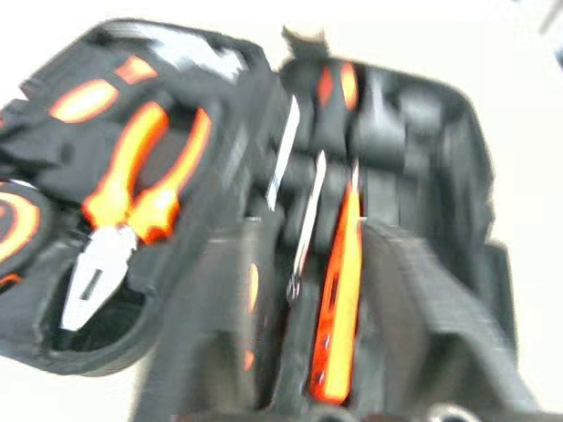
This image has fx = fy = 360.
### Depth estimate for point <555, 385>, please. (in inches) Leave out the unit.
6.4

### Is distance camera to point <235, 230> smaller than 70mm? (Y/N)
N.

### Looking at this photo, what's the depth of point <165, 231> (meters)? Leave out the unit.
0.157

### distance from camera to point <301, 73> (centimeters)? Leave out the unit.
25.3

